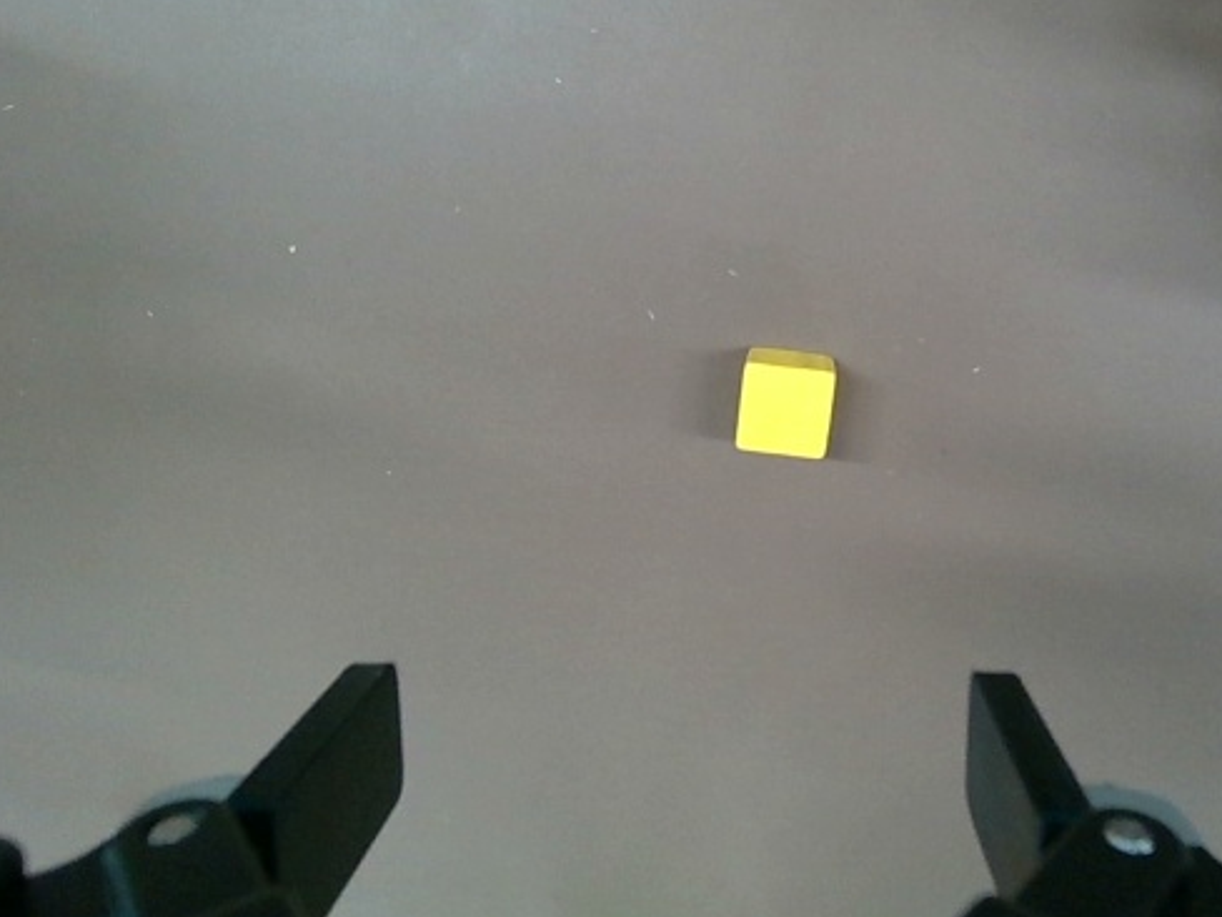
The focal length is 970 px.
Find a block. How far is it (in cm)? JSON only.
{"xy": [785, 404], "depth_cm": 52.6}
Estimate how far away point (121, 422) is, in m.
0.60
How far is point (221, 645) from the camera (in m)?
0.63
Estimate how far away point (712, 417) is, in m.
0.58
